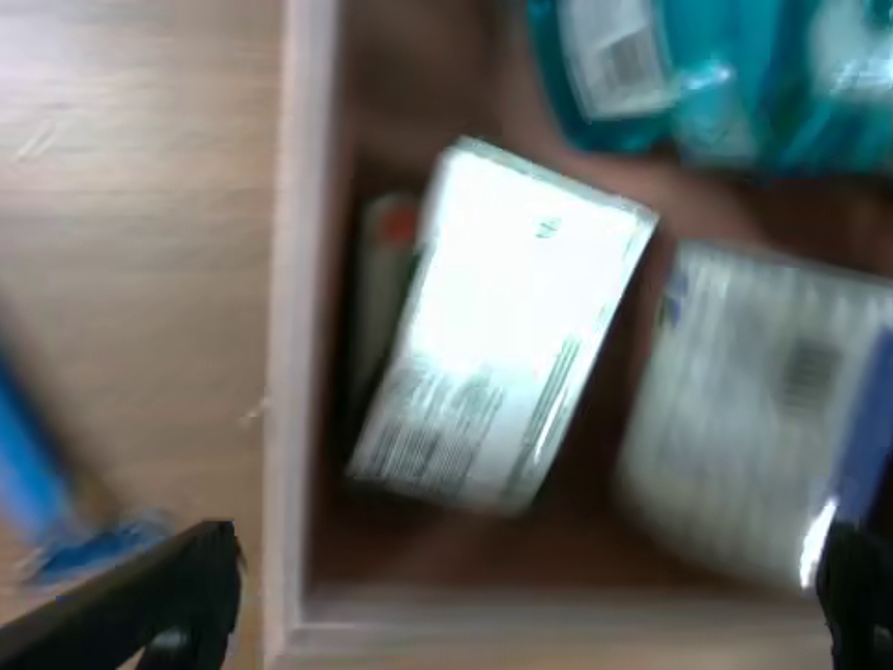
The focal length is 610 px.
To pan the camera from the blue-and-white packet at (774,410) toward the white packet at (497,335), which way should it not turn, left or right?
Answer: right
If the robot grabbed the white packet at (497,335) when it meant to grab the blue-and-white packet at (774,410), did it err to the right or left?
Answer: left
